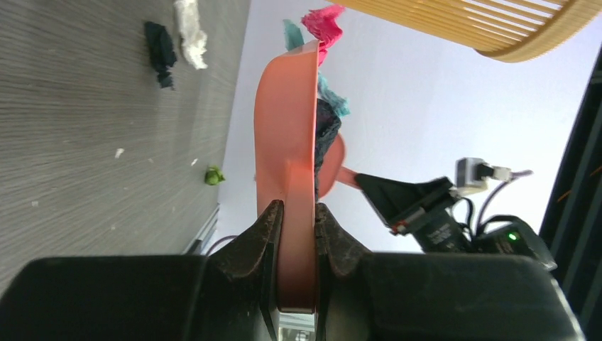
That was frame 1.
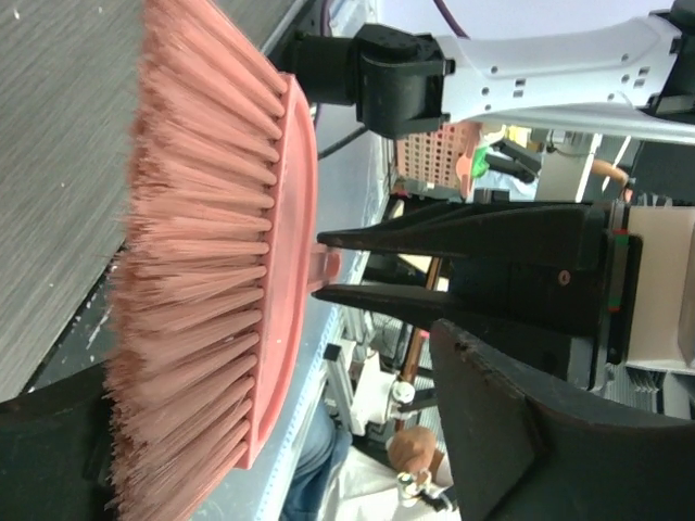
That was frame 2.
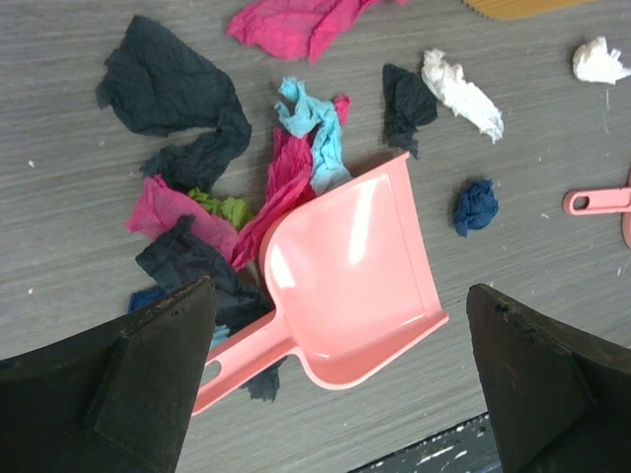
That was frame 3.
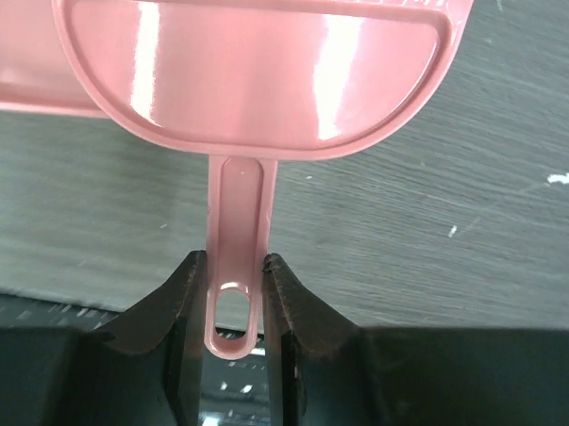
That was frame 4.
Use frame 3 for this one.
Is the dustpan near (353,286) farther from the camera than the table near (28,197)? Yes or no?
Yes
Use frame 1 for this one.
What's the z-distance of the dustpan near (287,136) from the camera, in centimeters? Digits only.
16.1
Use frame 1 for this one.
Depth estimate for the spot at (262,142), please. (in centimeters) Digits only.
16.7
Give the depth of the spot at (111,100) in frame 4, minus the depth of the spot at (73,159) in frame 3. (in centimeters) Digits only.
-12.6
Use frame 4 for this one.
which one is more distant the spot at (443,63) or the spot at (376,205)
spot at (376,205)
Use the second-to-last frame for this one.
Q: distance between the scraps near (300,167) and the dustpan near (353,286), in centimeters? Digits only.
10.0
